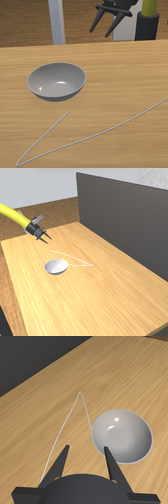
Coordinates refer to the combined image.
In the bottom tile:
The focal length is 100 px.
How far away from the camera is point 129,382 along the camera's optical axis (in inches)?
16.24

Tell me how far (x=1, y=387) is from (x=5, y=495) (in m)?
0.42

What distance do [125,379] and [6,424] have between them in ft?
1.59

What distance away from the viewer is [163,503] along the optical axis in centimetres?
22.1

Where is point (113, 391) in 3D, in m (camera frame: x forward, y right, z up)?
(0.398, 0.112, 0.108)

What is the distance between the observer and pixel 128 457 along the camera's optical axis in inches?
10.10

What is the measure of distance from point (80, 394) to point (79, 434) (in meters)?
0.17

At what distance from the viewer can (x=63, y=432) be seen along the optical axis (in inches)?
13.17

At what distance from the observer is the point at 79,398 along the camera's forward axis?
39.9 cm

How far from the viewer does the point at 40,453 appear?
30.7 cm

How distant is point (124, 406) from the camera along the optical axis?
0.36 metres

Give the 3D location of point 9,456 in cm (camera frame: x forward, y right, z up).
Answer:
(31.3, -22.3, -11.0)

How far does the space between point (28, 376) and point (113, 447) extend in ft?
1.70

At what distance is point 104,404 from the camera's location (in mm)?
373

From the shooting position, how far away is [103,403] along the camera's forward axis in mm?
375

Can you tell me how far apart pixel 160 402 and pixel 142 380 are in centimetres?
12.2

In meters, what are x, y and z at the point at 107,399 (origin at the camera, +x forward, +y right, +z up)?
(0.383, 0.085, 0.077)
